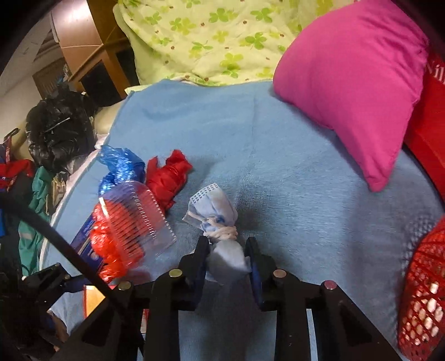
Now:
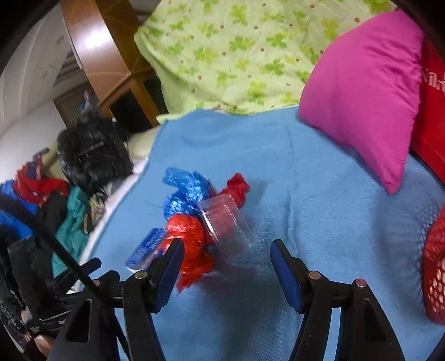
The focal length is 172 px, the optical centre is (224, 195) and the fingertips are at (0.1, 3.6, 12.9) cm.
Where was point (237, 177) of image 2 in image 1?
[177, 155]
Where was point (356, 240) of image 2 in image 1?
[321, 248]
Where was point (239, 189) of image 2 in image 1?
[176, 170]
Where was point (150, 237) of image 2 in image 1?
[88, 222]
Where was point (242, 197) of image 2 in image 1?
[181, 179]
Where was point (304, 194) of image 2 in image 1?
[258, 179]
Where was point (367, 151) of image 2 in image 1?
[349, 134]
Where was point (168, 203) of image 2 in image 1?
[100, 186]
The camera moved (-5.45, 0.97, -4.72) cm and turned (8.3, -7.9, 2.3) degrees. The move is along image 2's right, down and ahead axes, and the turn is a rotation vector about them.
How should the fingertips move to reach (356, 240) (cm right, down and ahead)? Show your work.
Same point in image 1: (321, 248)
Lens distortion: too large to triangulate
Depth by eye ~ 16.6 cm
Right of the camera ~ 16.8 cm
Down from the camera ~ 5.8 cm
Offset = (right, down, depth) - fingertips = (16.8, 5.8, 16.6) - (0.1, 3.6, 12.9) = (16.7, 2.2, 3.7) cm
Between the fingers? no
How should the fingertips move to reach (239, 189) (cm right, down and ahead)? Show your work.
Same point in image 1: (176, 170)
Lens distortion: small
Without the rotation = (176, 170) rotated by (-8.3, 7.9, -2.3) degrees = (201, 197)
Parallax in x = 201 - 239 = -38 px
Pixels from centre = 201 - 224 = -23 px
Depth = (focal length * move right - pixels from centre * move ahead) / parallax = (172 * (-5.45) - (-23) * (-4.72)) / (-38) = (-937.4 - 108.56) / (-38) = -1045.96 / (-38) = 27.5 cm
Right of the camera = (x - centre x) * depth / focal length = (239 - 224) * 27.5 / 172 = 2.4 cm
Down from the camera = (y - centre y) * depth / focal length = (189 - 195) * 27.5 / 172 = -1.0 cm
Offset = (right, down, depth) - fingertips = (2.4, -1.0, 27.5) - (0.1, 3.6, 12.9) = (2.3, -4.6, 14.6) cm
Between the fingers? no
